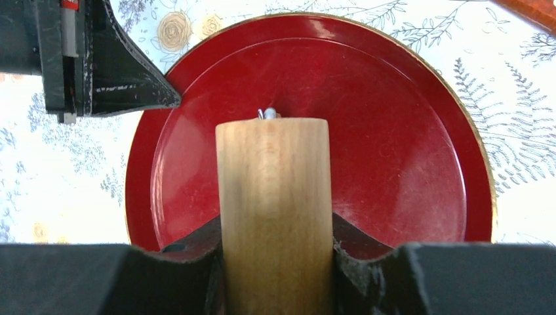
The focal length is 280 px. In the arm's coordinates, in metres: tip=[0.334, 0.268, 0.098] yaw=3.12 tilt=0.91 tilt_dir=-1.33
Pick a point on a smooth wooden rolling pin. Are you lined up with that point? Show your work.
Smooth wooden rolling pin: pixel (273, 151)
Spot straight below the gripper: (316, 181)
Offset right in the image ≈ 0.022 m, after correcting for the viewing angle (in raw pixels, the point is left of the landing spot)
Offset up in the image ≈ 0.022 m
Image right, in the arm's axes = (cos(yaw), sin(yaw)) = (cos(3.12), sin(3.12)) = (-1.000, 0.022)
Image up, in the arm's axes = (-sin(yaw), cos(yaw)) = (-0.022, -1.000)
Move = offset right · image right + offset up · image up = 0.022 · (-1.000, 0.022) + 0.022 · (-0.022, -1.000) = (-0.022, -0.022) m
Target = tip + move = (0.334, 0.268) + (-0.022, -0.022) = (0.312, 0.246) m
Distance to move = √((-0.022)² + (-0.022)²) = 0.031 m
Lined up (within 0.02 m)? 0.031 ≥ 0.02, so no
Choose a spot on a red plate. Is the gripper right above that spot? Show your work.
Red plate: pixel (313, 65)
Spot straight below the gripper: (316, 181)
Offset right in the image ≈ -0.001 m
Offset up in the image ≈ 0.095 m
Image right, in the arm's axes = (cos(yaw), sin(yaw)) = (cos(3.12), sin(3.12)) = (-1.000, 0.022)
Image up, in the arm's axes = (-sin(yaw), cos(yaw)) = (-0.022, -1.000)
Move = offset right · image right + offset up · image up = -0.001 · (-1.000, 0.022) + 0.095 · (-0.022, -1.000) = (-0.001, -0.095) m
Target = tip + move = (0.334, 0.268) + (-0.001, -0.095) = (0.333, 0.173) m
Distance to move = √((-0.001)² + (-0.095)²) = 0.095 m
Lined up (within 0.02 m)? 0.095 ≥ 0.02, so no
